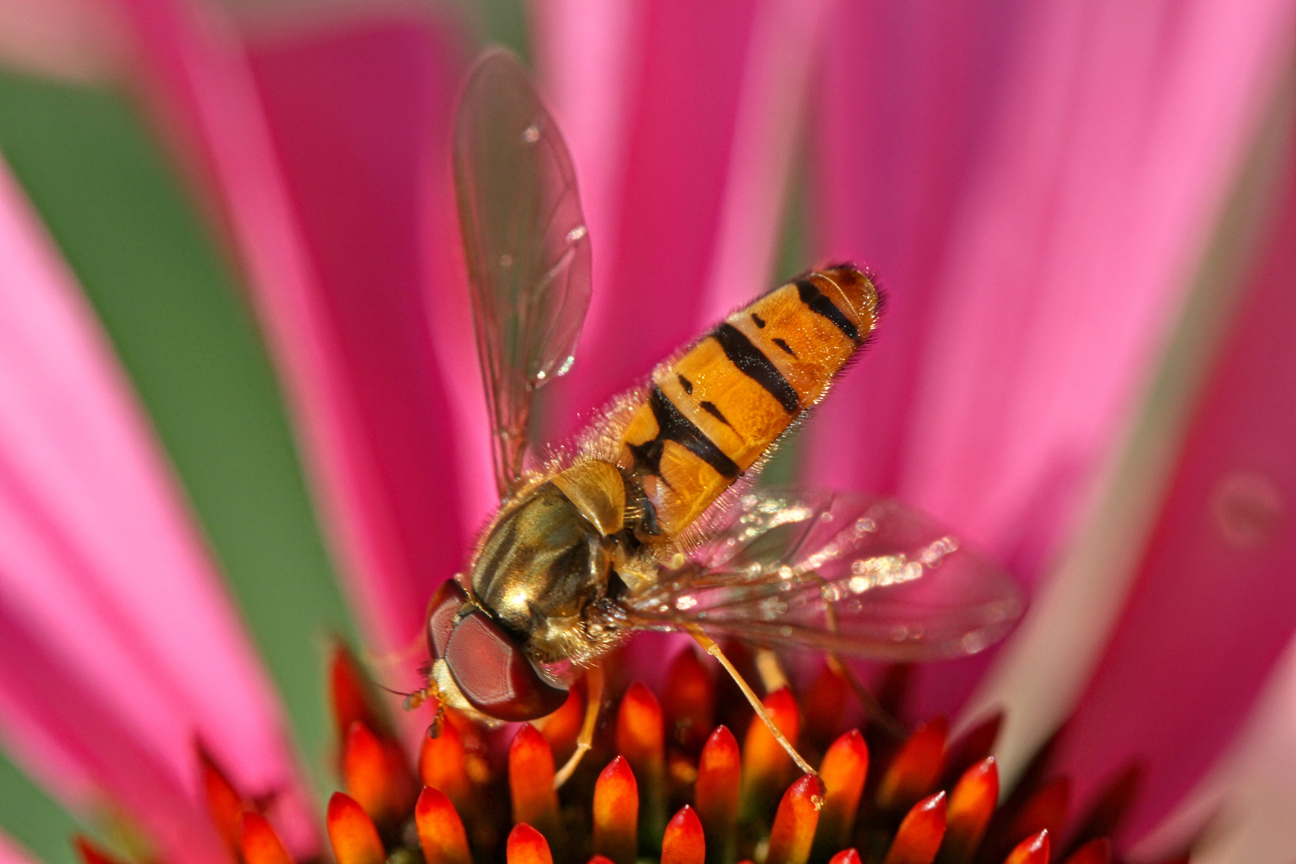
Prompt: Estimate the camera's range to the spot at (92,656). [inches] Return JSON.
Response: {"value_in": 2}

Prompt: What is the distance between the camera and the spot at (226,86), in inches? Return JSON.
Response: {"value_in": 2}

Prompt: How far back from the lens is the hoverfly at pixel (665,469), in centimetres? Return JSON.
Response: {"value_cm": 4}

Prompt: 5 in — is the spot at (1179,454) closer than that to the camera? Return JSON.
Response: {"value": true}

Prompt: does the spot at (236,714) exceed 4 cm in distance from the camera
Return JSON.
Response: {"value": true}

